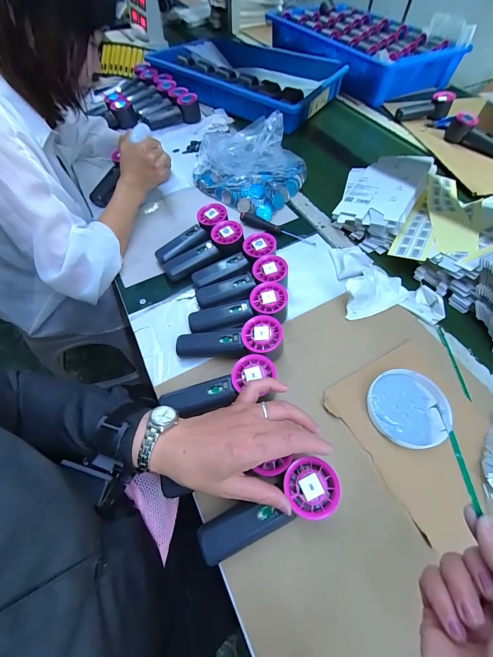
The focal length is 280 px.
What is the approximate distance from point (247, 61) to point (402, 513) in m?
1.365

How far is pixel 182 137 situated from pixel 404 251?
679mm

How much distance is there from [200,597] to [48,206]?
63.6cm

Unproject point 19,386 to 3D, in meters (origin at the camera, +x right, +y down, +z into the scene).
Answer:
(-0.240, 0.061, 0.300)

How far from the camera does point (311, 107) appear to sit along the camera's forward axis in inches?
32.47

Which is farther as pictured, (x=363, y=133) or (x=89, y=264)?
(x=363, y=133)

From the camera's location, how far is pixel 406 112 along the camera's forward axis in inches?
31.53

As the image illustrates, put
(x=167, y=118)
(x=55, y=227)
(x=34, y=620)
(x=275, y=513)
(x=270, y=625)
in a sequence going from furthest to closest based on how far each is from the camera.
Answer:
(x=167, y=118), (x=270, y=625), (x=55, y=227), (x=275, y=513), (x=34, y=620)

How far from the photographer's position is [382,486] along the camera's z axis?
34.2cm

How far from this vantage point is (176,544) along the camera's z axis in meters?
0.464

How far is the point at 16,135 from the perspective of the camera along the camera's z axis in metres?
0.392

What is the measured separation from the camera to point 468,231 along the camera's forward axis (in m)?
0.491

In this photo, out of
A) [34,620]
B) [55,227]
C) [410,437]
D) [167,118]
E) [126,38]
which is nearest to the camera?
[34,620]

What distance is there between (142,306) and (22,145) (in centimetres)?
27.7

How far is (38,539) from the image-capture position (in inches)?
7.16

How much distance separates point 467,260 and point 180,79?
35.97 inches

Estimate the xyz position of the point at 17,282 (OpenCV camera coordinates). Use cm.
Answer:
(-47.2, -9.6, 58.1)

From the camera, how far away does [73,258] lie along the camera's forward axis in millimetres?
455

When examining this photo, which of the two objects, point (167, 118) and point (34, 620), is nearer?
point (34, 620)

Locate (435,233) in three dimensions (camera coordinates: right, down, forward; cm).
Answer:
(35.0, -17.7, 51.2)

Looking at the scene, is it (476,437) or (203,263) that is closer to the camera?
(476,437)

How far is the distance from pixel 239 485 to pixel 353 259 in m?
0.408

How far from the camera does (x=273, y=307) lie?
1.372ft
